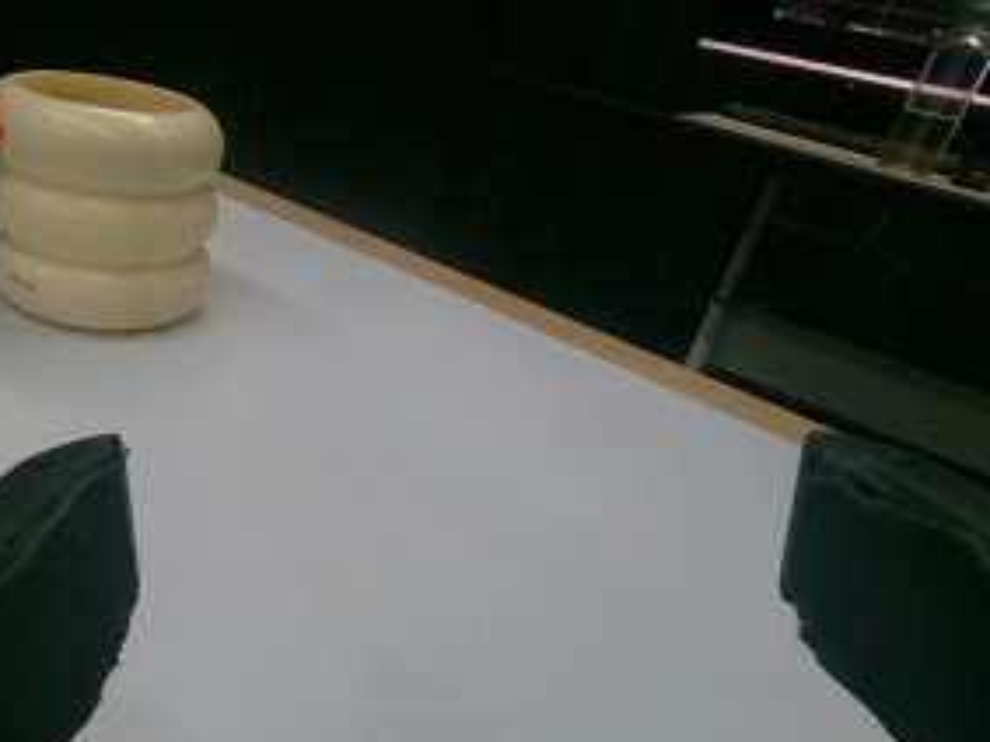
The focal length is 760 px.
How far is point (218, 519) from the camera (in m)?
0.256
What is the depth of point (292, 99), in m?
1.607
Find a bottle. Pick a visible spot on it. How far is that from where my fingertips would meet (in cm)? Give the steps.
Where the fingertips would meet: at (450, 464), depth: about 11.2 cm
Bottle: at (960, 61), depth: about 103.9 cm
Forward = object depth - fingertip depth = 103.9 - 11.2 = 92.7 cm
Right of the fingertips: about 77.6 cm
Down from the fingertips: about -50.0 cm
Distance = sqrt(forward^2 + right^2 + down^2) = sqrt(92.7^2 + 77.6^2 + (-50.0)^2) = 130.8 cm
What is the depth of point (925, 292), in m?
1.526
